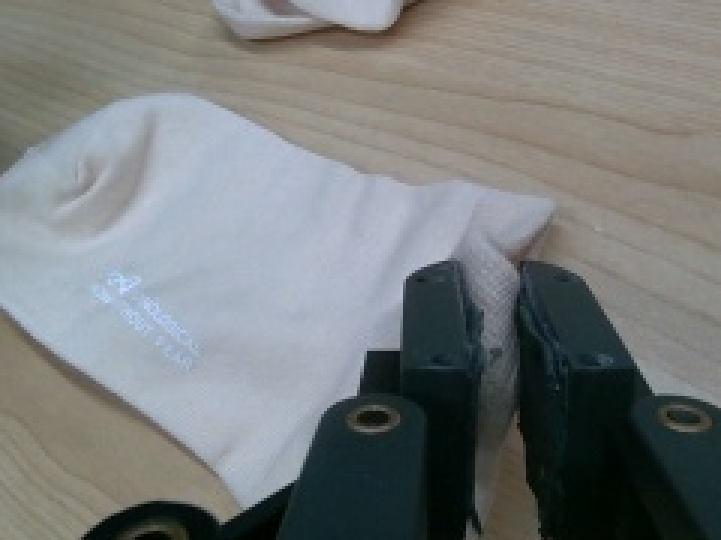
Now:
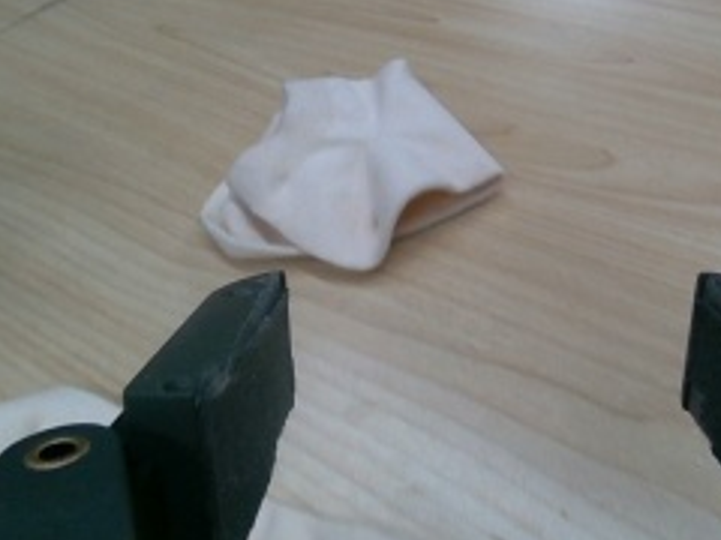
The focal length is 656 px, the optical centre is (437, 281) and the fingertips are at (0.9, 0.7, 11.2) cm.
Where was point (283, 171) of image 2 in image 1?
out of view
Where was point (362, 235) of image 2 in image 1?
out of view
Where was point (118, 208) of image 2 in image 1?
[136, 17]
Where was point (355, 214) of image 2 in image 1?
out of view
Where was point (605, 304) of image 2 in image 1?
[646, 32]
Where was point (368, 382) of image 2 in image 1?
[386, 134]
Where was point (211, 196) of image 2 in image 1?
out of view
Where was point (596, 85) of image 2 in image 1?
out of view
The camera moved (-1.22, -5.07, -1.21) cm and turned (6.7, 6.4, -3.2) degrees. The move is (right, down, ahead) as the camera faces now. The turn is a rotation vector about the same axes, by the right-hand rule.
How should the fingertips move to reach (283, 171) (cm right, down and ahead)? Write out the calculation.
In image 1: out of view, so can't triangulate
Depth ≈ 22.5 cm
Right of the camera = (x - centre x) * depth / focal length = (283 - 437) * 22.5 / 656 = -5.3 cm
Down from the camera = (y - centre y) * depth / focal length = (171 - 281) * 22.5 / 656 = -3.8 cm
Offset = (right, down, depth) - fingertips = (-5.3, -3.8, 22.5) - (0.9, 0.7, 11.2) = (-6.2, -4.5, 11.3) cm
Between the fingers? no
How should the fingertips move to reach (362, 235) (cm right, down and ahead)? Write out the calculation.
In image 1: out of view, so can't triangulate
Depth ≈ 21.8 cm
Right of the camera = (x - centre x) * depth / focal length = (362 - 437) * 21.8 / 656 = -2.5 cm
Down from the camera = (y - centre y) * depth / focal length = (235 - 281) * 21.8 / 656 = -1.5 cm
Offset = (right, down, depth) - fingertips = (-2.5, -1.5, 21.8) - (0.9, 0.7, 11.2) = (-3.4, -2.2, 10.6) cm
Between the fingers? no
